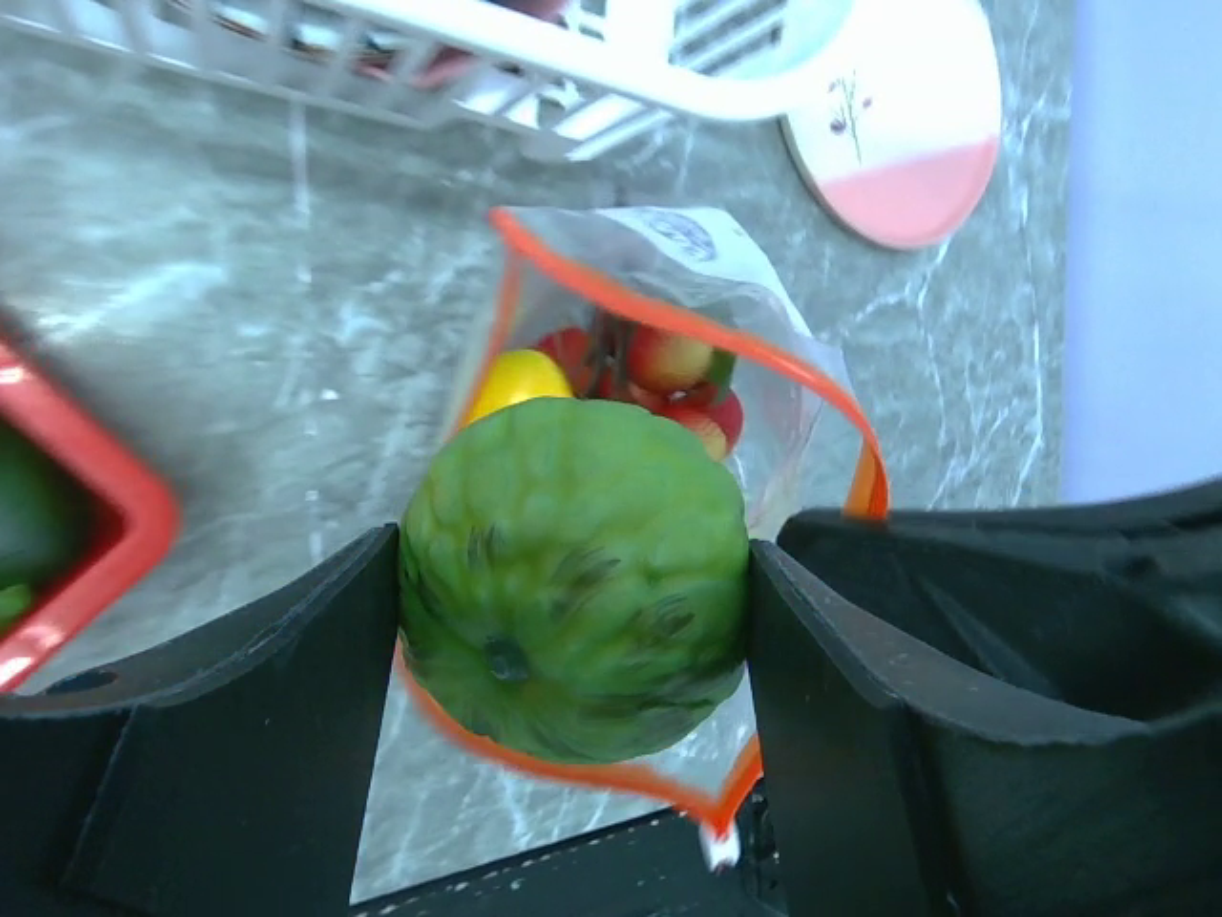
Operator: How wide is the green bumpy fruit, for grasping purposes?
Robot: Roughly 6.1 centimeters
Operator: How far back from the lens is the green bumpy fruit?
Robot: Roughly 11.8 centimeters
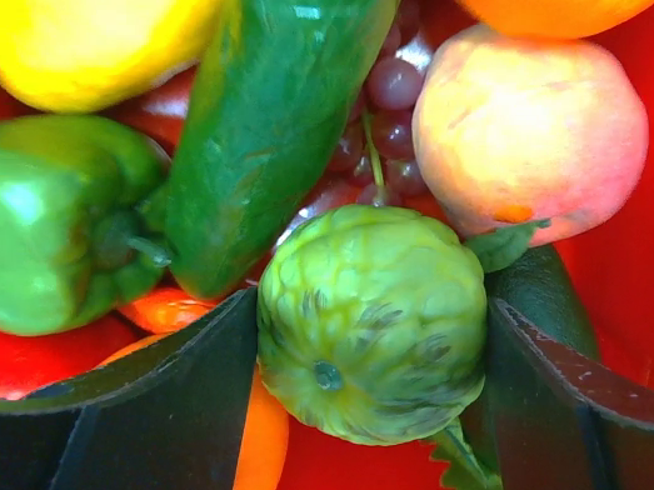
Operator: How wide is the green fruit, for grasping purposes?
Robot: Roughly 6.3 centimeters
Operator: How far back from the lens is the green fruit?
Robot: Roughly 11.9 centimeters
